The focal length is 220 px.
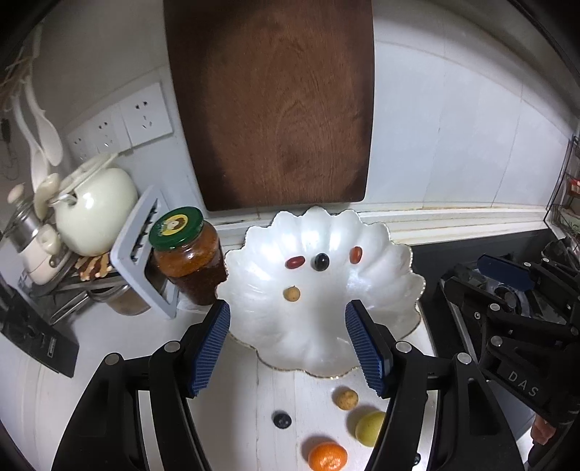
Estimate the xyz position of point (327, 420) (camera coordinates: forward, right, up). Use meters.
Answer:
(0.211, 0.049, -0.216)

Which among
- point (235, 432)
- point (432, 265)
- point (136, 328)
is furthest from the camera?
point (432, 265)

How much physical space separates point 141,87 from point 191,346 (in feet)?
1.195

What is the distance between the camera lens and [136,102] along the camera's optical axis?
0.233 m

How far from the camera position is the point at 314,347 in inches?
10.89

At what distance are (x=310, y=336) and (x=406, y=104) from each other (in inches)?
15.03

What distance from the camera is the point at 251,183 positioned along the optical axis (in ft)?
1.085

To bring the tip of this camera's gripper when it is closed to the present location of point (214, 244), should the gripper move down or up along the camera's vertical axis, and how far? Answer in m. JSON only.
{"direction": "up", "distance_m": 0.037}

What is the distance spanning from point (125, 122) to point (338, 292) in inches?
17.73

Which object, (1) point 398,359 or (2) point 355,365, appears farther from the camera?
(2) point 355,365

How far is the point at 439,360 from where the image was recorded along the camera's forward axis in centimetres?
6.1

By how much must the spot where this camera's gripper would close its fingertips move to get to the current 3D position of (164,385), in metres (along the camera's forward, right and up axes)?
(-0.078, -0.039, -0.009)

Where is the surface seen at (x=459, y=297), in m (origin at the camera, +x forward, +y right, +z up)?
(0.112, 0.114, -0.034)

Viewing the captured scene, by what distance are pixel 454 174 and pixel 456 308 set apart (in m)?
0.266

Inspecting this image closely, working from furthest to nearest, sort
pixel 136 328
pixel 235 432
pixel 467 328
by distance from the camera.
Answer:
pixel 136 328, pixel 467 328, pixel 235 432

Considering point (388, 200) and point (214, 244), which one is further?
point (388, 200)

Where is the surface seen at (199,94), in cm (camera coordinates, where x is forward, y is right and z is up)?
(22.7, -11.5, 20.1)

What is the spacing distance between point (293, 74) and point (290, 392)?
0.405 m

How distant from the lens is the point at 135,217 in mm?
258

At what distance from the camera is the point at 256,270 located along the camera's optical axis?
357 millimetres

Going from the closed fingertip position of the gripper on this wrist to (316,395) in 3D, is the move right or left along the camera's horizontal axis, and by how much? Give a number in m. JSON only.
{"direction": "right", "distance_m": 0.038}

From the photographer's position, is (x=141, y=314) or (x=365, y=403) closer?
(x=365, y=403)

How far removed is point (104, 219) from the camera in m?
0.237

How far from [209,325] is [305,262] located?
0.300 metres

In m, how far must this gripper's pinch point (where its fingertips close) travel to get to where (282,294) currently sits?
0.219

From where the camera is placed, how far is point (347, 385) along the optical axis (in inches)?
9.51

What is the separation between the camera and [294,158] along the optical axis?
30.4 cm
